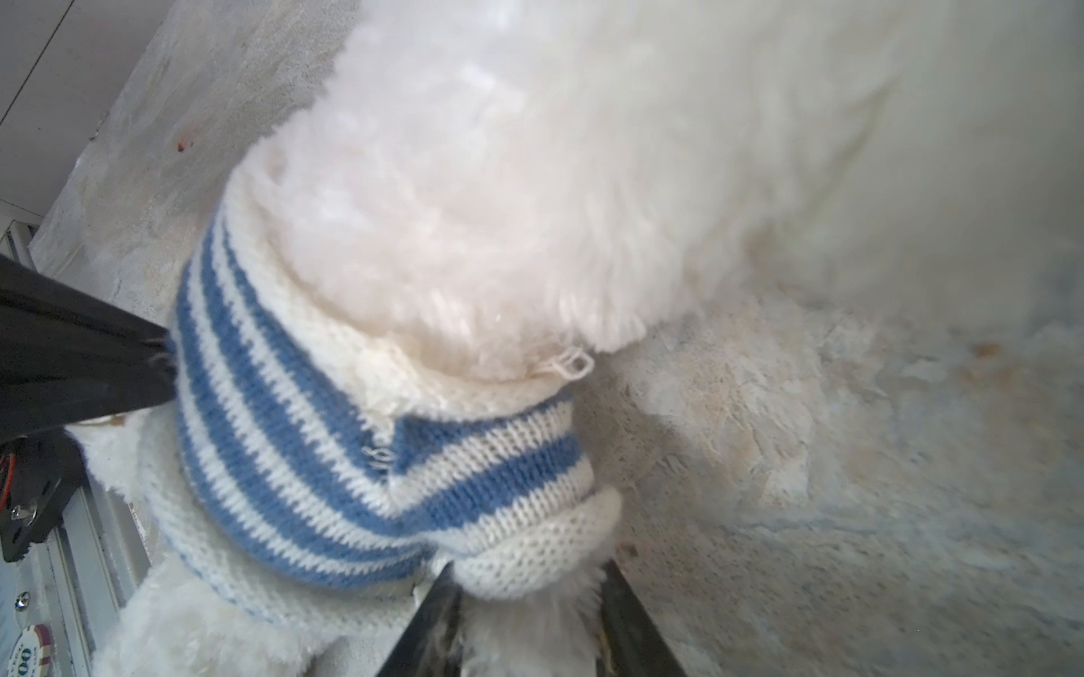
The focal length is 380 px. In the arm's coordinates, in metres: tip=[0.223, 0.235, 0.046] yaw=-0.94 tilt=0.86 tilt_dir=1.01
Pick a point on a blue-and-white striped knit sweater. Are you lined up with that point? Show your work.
Blue-and-white striped knit sweater: pixel (340, 509)
Going straight down, the gripper lands at: (558, 561)
Gap right in the picture ≈ -0.026 m
Gap up in the picture ≈ 0.017 m
Picture right, in the arm's axes = (cos(yaw), sin(yaw)) = (cos(-0.94), sin(-0.94)) = (0.590, -0.808)
Picture up, in the arm's axes = (-sin(yaw), cos(yaw)) = (0.808, 0.590)
Move = gap right × picture right + gap up × picture up = -0.026 × (0.590, -0.808) + 0.017 × (0.808, 0.590) = (-0.002, 0.031) m
Goal = tip + move = (0.223, 0.235) + (-0.002, 0.031) = (0.221, 0.266) m
Length of the move = √((-0.002)² + 0.031²) = 0.031 m
Lined up (within 0.02 m)? 0.031 ≥ 0.02, so no
